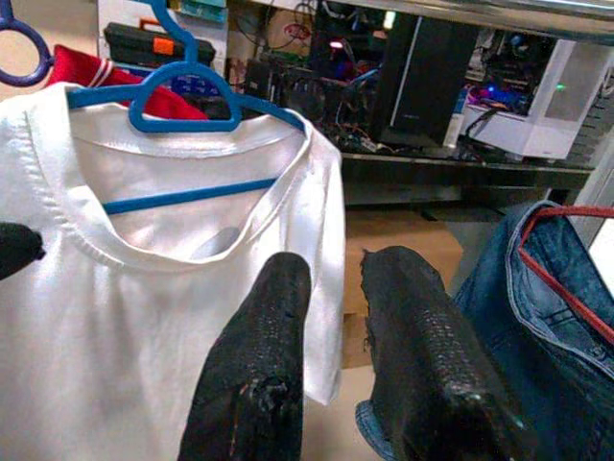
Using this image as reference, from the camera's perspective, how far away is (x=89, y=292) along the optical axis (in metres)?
0.27

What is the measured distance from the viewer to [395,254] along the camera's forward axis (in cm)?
9.2

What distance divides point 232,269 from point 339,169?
0.472 ft

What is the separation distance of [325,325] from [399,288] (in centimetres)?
37.1

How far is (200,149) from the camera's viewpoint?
30.0 cm

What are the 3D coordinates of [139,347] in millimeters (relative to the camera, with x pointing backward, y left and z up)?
(-317, 139, -99)

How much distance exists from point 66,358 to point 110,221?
105 mm

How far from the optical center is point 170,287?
319 mm

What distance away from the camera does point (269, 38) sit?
117.1 centimetres

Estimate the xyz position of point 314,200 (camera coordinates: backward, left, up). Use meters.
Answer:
(-0.377, -0.005, 0.025)

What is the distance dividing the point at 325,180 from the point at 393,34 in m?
0.58

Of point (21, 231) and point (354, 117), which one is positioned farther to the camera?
point (354, 117)

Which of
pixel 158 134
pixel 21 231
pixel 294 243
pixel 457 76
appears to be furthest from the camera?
pixel 457 76

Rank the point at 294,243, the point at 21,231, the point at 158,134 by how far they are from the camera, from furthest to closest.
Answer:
the point at 294,243 > the point at 158,134 > the point at 21,231

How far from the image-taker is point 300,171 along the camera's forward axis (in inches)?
14.35

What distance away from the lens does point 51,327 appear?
0.26 metres

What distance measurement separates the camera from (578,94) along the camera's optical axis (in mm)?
992

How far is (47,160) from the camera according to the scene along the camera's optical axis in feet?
0.73

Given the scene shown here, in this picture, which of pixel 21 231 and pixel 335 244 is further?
pixel 335 244

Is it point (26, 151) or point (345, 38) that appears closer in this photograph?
point (26, 151)

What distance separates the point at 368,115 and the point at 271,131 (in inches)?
23.03

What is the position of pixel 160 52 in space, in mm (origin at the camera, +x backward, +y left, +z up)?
(-1001, 385, 451)

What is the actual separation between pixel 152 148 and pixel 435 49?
745mm
